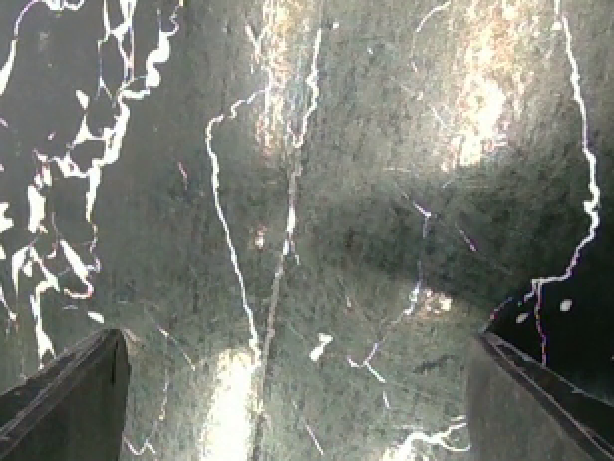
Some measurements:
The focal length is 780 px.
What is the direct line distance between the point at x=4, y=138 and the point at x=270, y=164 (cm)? About 9.6 cm.
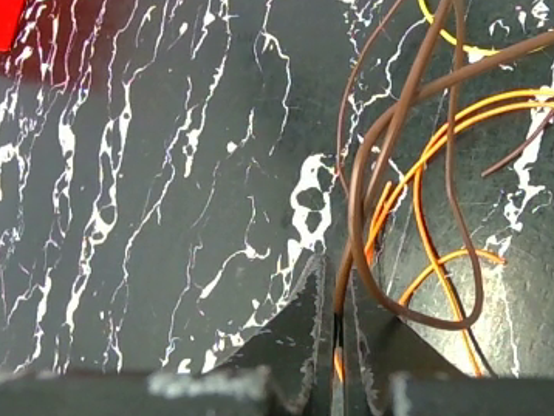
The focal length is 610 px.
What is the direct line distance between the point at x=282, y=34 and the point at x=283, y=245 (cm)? About 10.8 cm.
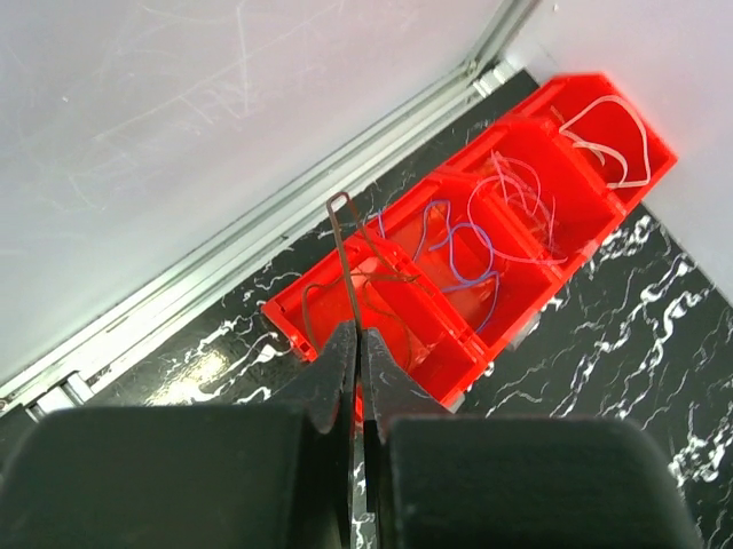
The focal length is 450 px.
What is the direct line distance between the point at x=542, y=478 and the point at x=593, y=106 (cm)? About 63.1 cm.
